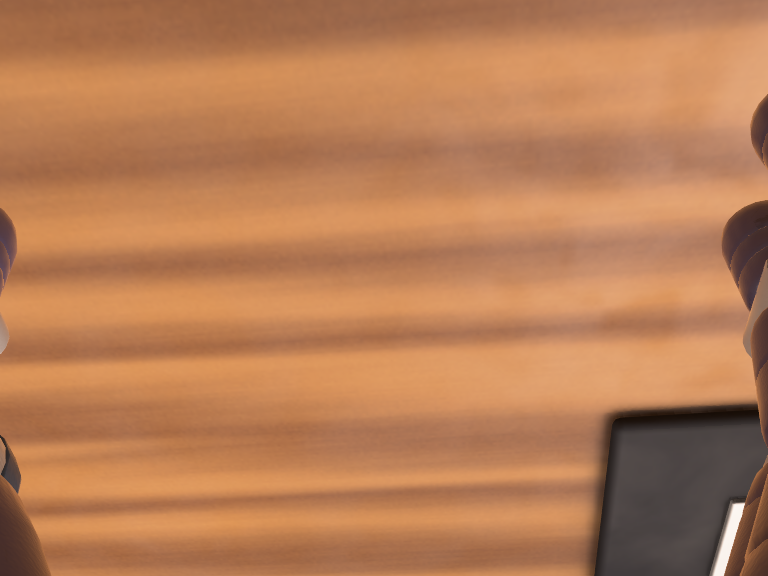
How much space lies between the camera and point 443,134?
0.205 meters

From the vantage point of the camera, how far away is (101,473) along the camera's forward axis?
298mm

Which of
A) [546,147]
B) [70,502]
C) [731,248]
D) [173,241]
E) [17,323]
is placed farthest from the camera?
[70,502]

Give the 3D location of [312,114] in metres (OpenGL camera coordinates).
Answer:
(-0.021, 0.050, -0.202)

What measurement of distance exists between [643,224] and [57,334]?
0.680ft

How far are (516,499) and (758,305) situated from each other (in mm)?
208

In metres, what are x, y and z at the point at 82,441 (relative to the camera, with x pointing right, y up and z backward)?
(-0.124, -0.063, -0.286)

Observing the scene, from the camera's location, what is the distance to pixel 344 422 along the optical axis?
0.276 m

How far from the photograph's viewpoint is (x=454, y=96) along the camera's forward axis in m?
0.198

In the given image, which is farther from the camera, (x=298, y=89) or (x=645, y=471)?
(x=645, y=471)

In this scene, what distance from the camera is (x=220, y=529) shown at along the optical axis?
1.046 ft

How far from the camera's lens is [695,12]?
18.3 cm

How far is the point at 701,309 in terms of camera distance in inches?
9.45

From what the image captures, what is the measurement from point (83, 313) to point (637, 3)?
0.203 meters

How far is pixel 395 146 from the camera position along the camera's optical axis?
20.7 cm

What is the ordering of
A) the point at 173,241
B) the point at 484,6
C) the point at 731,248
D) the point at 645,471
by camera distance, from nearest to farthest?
the point at 731,248 → the point at 484,6 → the point at 173,241 → the point at 645,471

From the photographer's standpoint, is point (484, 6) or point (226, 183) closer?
point (484, 6)

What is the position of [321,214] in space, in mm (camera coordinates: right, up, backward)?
(-20, 23, -221)

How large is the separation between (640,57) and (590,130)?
0.92 inches

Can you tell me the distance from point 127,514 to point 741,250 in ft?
0.929

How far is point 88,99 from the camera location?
0.659 ft

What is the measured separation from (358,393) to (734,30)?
0.561 feet
